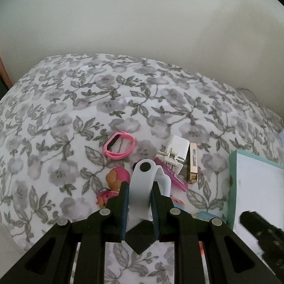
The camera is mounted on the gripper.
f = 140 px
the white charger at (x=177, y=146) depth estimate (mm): 247
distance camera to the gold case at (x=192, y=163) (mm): 239
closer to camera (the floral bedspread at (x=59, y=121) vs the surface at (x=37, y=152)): surface at (x=37, y=152)
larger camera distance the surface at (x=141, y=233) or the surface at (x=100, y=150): surface at (x=100, y=150)
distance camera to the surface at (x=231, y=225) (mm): 177
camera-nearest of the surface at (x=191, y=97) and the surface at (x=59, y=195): surface at (x=59, y=195)
